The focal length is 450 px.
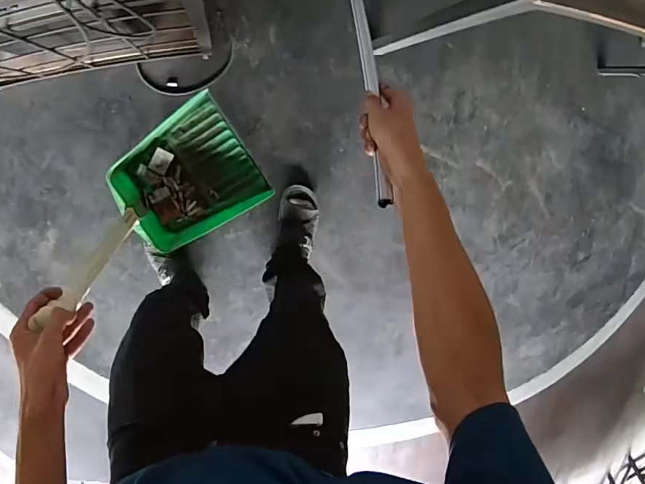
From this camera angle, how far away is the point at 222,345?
1360 millimetres

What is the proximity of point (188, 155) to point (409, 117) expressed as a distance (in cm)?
69.1

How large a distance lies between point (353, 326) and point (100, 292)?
2.686ft

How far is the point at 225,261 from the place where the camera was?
1299mm

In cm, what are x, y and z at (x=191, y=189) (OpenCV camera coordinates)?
(-31.8, -12.8, 106.3)

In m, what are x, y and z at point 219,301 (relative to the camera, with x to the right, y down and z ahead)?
(-0.305, 0.178, 1.319)

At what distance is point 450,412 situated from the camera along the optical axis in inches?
13.99

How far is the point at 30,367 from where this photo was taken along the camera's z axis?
1.169 ft

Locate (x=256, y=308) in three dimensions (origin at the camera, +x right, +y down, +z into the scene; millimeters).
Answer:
(-213, 215, 1446)

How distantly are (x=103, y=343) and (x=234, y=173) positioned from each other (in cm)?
75.7

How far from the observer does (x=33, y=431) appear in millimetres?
329

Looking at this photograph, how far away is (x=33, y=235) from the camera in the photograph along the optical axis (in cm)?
114.6

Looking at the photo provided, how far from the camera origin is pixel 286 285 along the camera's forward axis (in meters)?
1.059

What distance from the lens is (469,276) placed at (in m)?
0.403

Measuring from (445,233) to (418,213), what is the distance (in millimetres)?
34

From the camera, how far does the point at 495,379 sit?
360 millimetres

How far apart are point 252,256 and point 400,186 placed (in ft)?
3.074
